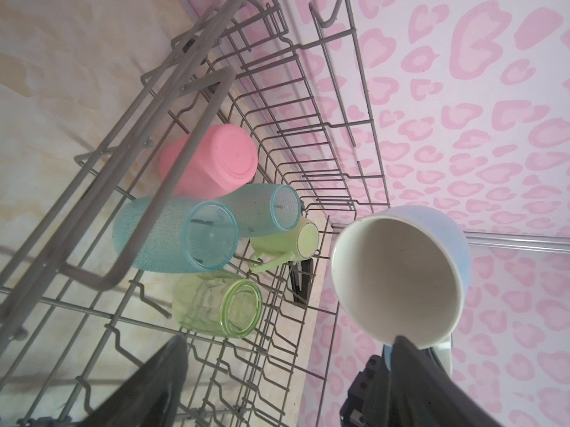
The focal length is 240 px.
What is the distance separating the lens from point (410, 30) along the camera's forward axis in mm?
337

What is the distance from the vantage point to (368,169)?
62.5 cm

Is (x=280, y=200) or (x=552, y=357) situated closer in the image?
(x=280, y=200)

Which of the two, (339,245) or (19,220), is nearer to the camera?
(339,245)

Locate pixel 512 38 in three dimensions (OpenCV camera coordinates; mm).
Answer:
(306, -220, 318)

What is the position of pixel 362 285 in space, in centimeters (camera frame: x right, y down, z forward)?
(6.1, 5.3, 18.9)

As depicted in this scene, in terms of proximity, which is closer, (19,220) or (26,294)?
(26,294)

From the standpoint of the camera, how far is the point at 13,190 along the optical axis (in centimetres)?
20.9

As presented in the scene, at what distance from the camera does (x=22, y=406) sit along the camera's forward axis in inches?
8.53

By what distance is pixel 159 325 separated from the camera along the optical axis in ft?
1.08

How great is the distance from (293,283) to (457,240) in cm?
54.2

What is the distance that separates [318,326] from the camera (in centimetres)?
87.3

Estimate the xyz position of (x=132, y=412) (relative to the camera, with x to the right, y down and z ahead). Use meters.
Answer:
(-0.040, 0.050, 0.064)

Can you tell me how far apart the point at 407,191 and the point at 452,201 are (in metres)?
0.12

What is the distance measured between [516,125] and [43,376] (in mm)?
732

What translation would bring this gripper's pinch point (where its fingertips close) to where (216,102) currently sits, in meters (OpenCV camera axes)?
(-0.038, -0.109, 0.040)

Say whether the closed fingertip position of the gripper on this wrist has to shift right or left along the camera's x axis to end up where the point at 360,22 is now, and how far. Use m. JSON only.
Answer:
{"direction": "right", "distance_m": 0.109}

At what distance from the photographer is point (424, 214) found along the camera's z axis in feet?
0.50

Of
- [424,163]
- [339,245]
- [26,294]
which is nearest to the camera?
[26,294]

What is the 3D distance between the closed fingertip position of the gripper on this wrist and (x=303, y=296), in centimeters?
59.2

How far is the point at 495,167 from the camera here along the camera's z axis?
515mm

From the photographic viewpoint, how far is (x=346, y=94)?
17.71 inches

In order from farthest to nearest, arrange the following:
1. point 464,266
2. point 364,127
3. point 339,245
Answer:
point 364,127 → point 339,245 → point 464,266

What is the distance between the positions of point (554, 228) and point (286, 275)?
2.397 ft

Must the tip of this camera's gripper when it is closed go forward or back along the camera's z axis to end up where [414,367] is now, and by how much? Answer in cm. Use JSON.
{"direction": "back", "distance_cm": 1.7}

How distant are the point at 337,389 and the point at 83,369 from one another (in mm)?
743

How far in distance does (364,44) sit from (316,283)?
64.3cm
